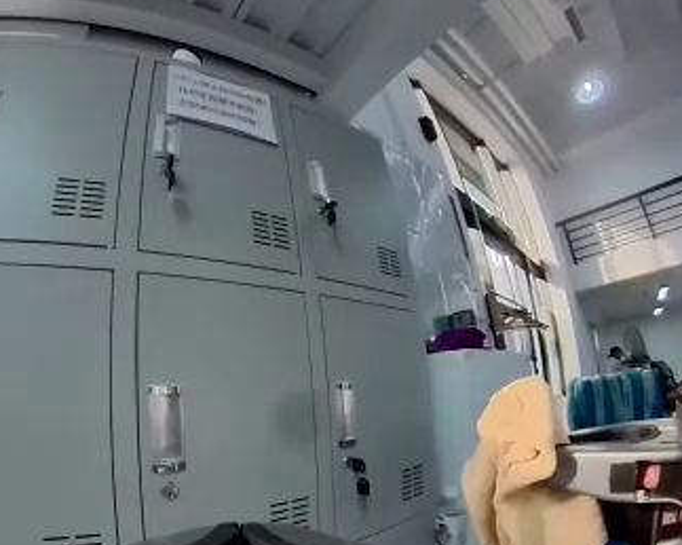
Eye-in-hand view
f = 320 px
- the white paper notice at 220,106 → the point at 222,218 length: 254 mm
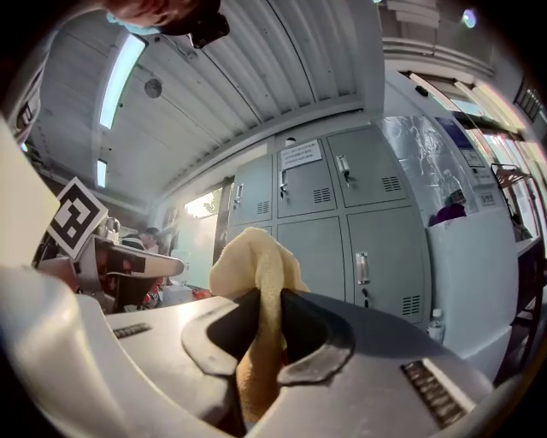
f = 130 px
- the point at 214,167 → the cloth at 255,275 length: 2272 mm
